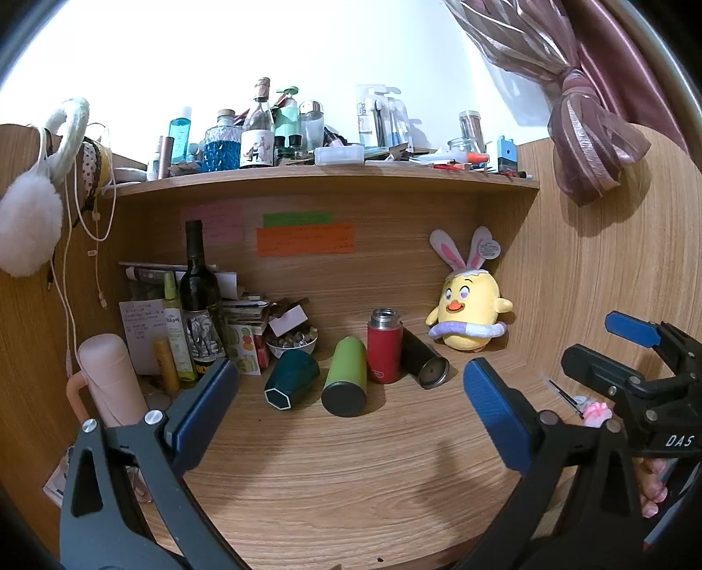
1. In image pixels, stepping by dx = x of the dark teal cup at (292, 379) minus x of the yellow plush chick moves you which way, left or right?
left
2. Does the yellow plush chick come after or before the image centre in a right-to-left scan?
before
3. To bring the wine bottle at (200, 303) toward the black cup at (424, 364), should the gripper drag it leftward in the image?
no
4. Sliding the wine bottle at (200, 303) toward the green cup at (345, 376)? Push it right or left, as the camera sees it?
right
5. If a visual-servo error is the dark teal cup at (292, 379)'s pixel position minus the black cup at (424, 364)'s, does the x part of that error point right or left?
left
